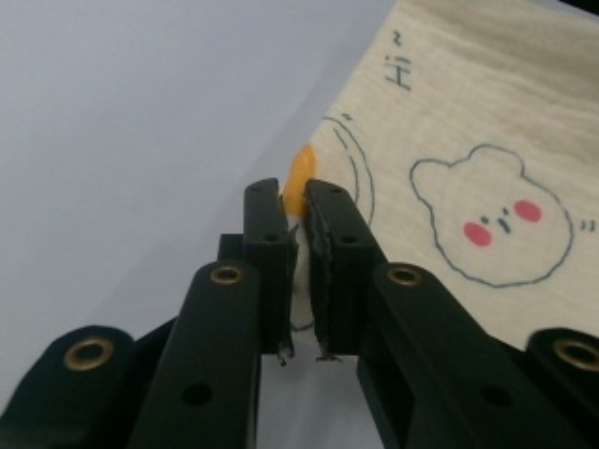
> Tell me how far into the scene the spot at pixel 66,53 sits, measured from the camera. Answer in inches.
6.3 in
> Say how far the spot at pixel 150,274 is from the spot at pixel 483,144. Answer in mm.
113 mm
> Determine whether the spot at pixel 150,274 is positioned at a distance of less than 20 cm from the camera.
yes
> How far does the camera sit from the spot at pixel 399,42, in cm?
15.1 cm
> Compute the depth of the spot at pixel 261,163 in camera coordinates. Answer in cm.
14.9 cm
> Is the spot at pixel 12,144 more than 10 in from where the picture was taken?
no
